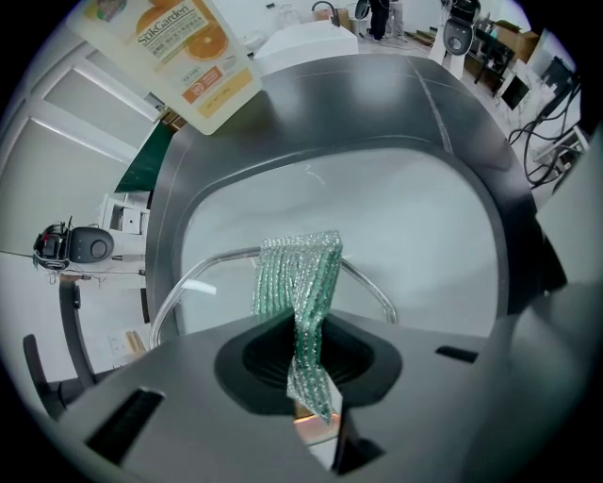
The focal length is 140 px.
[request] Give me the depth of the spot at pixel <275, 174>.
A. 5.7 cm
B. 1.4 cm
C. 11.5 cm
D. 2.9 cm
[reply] C
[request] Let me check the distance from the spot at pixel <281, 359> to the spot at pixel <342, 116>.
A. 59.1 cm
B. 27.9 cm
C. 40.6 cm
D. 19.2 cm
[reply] D
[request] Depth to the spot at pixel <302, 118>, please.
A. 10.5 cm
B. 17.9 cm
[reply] A
